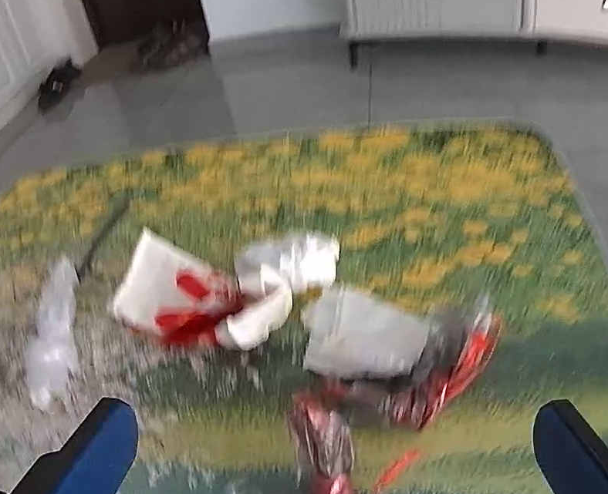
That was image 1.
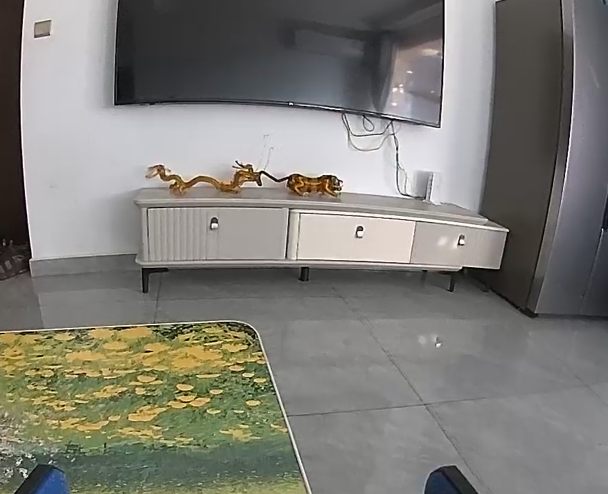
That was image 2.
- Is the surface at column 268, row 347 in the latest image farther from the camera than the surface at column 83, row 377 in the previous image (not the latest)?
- yes
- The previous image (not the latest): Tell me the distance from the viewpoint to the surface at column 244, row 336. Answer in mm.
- 246 millimeters
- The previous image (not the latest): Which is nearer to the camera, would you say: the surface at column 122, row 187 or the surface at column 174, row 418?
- the surface at column 174, row 418
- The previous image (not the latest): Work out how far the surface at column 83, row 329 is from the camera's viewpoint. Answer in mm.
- 309 millimeters
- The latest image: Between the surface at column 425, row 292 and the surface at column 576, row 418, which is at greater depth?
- the surface at column 425, row 292
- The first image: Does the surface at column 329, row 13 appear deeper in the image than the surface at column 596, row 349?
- yes
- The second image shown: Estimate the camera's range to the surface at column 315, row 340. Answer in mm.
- 1459 millimeters
